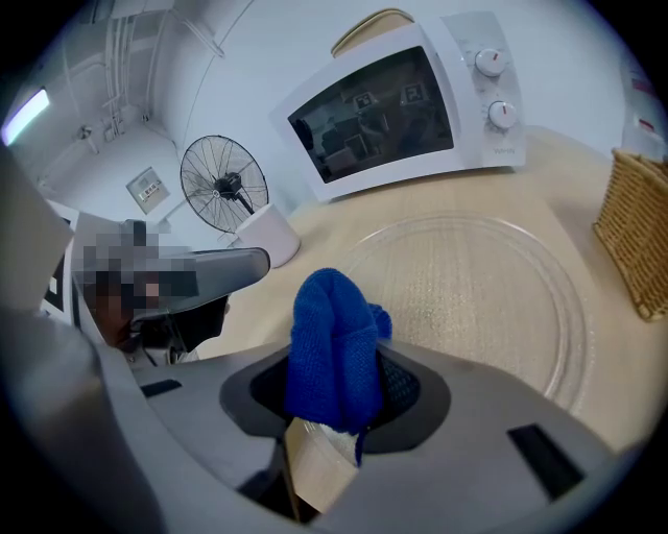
the bunched blue cloth at <334, 345> distance from lens	0.083 metres
the spot at pixel <461, 344> camera depth	0.082 metres
the spot at pixel <219, 262> to the bunched blue cloth at <334, 345> straight line	0.086 metres
the spot at pixel <354, 301> range from camera	0.096 metres
farther from camera (the spot at pixel <464, 280> vs the spot at pixel <219, 262>)	the spot at pixel <464, 280>
the spot at pixel <359, 305> observed depth	0.096 metres
